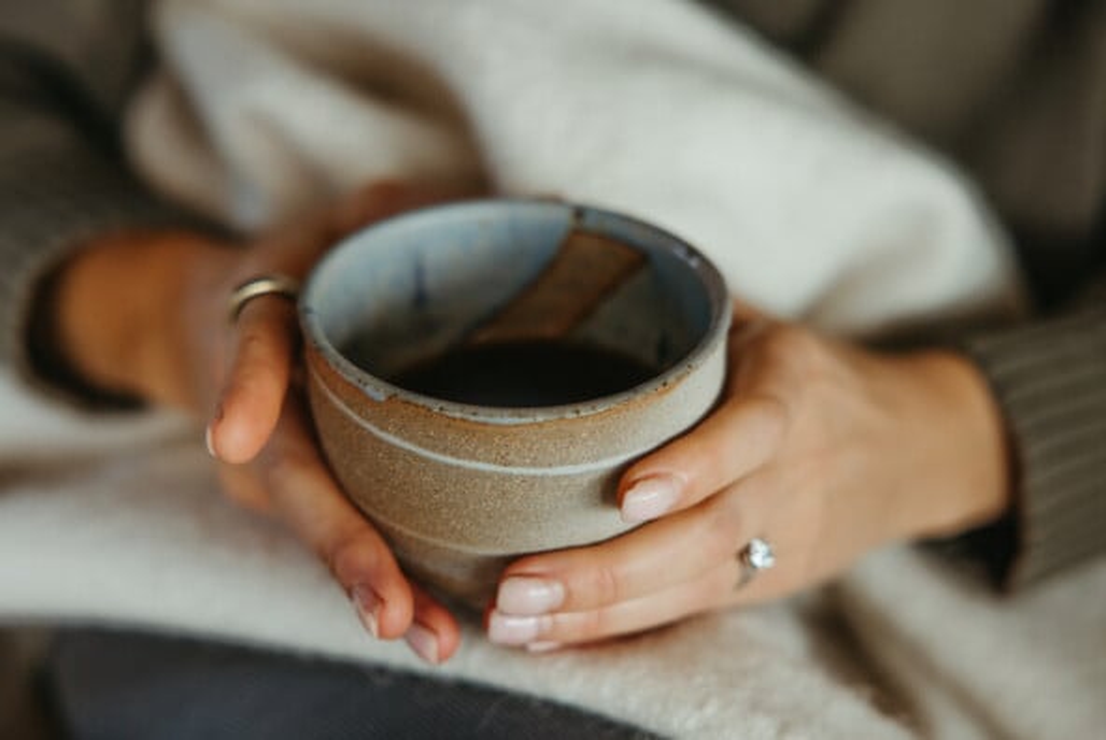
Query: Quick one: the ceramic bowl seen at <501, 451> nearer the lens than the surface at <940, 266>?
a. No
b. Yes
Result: b.
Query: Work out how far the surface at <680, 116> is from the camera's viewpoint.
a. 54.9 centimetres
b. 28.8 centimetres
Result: a.
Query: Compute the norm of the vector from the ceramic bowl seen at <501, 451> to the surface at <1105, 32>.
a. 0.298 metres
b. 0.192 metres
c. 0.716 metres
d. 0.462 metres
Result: a.
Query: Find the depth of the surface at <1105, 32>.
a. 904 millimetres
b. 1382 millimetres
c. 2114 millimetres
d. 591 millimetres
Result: d.
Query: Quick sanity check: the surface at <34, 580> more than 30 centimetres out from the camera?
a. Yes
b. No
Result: a.
